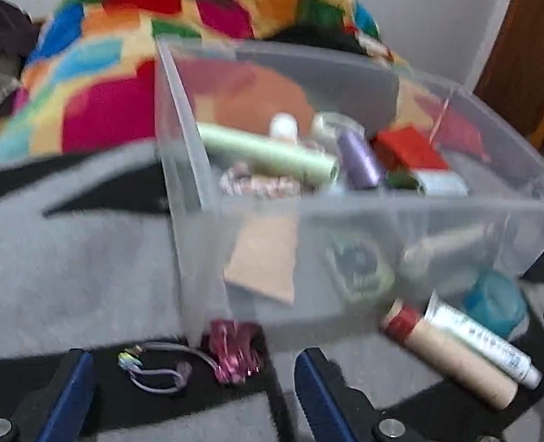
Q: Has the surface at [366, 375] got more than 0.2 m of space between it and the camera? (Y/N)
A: N
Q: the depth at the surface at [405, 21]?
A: It's about 1.788 m away.
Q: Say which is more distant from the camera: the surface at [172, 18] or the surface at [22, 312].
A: The surface at [172, 18] lies farther out.
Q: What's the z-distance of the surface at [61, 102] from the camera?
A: The camera is 0.367 m from the surface at [61, 102].
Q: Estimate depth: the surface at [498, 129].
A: I'd estimate 0.249 m.
